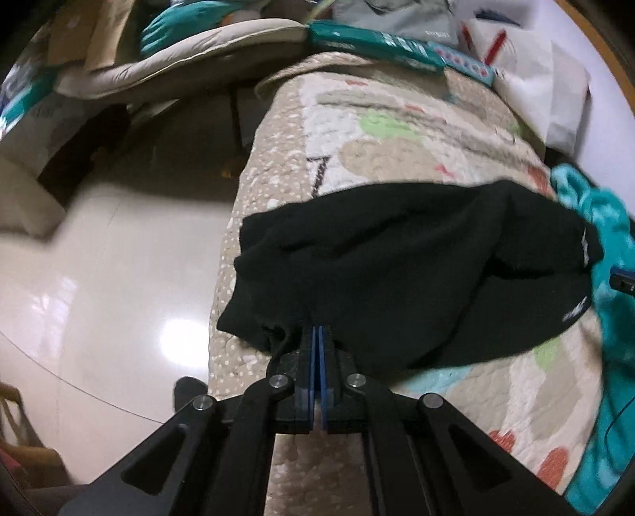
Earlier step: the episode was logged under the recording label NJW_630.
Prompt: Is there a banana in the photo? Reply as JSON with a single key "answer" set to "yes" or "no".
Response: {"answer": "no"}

Prompt: What's the camera depth reading for the spot at 297,67?
Response: In camera coordinates, the spot at 297,67 has a depth of 36.5 cm.

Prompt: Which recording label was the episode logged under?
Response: The episode was logged under the label NJW_630.

Prompt: Give the depth of the spot at 505,364 relative to the camera.
Response: The camera is separated from the spot at 505,364 by 14.2 cm.

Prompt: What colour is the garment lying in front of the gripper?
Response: The garment is black.

Prompt: Which is further off, the quilt near 397,131 or the black pants near 417,270?
Response: Of the quilt near 397,131 and the black pants near 417,270, the camera is farther from the quilt.

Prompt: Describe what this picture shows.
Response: A black gripper reaches toward a dark garment laid out on a patterned quilted cover, with a shiny tiled floor to the left and teal fabric to the right.

Prompt: Camera-to-spot at 482,323 range?
Response: In camera coordinates, the spot at 482,323 has a depth of 14.7 cm.

